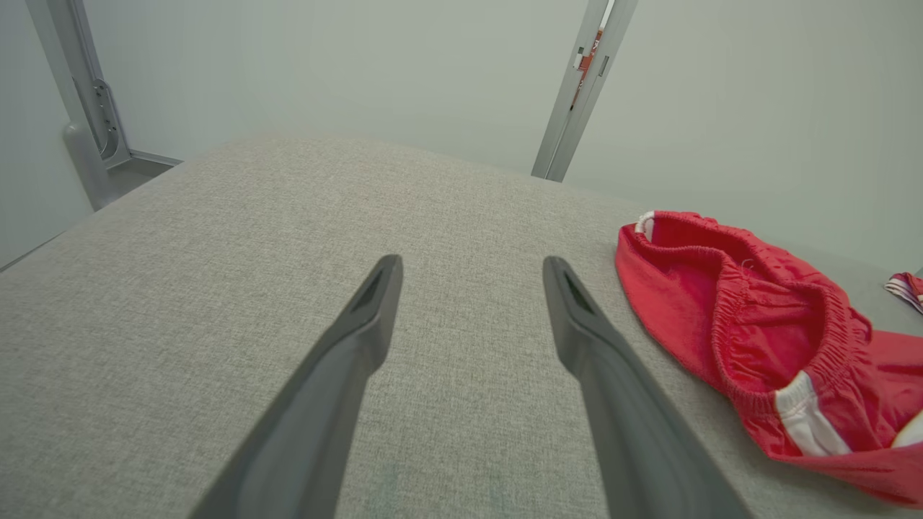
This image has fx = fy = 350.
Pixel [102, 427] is 0.0 inches above the bed.
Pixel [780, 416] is 1.2 inches above the bed.
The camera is 7.0 inches above the bed.
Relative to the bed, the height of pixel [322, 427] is 4.4 inches.
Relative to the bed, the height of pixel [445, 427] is 0.0 inches.
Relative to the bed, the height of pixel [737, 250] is 2.4 inches.
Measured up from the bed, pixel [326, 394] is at 4.4 inches.
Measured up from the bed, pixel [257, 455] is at 4.5 inches.
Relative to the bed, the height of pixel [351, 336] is 4.4 inches.
